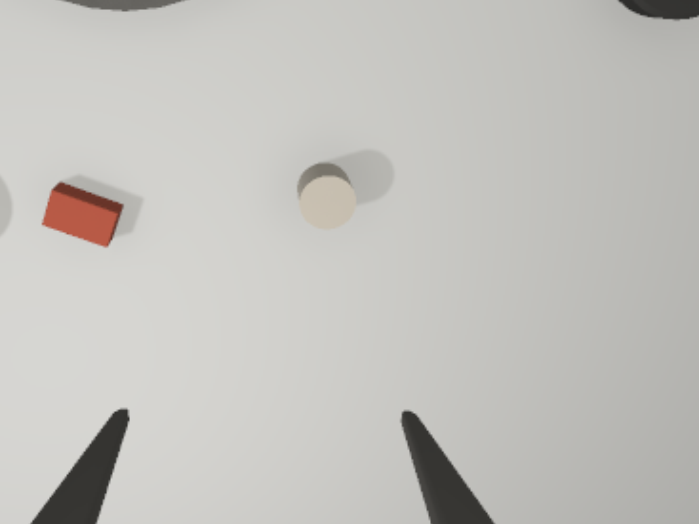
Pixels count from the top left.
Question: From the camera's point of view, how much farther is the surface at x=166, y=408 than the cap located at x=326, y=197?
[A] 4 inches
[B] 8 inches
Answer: A

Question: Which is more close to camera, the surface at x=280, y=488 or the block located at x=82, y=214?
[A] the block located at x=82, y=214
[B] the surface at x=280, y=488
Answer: A

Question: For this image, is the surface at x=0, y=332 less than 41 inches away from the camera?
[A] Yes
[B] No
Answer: A

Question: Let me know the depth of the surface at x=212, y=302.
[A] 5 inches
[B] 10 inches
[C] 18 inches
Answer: C

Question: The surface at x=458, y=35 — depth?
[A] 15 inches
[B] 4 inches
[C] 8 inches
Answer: A

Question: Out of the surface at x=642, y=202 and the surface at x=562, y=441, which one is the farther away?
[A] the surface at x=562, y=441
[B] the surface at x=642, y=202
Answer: A

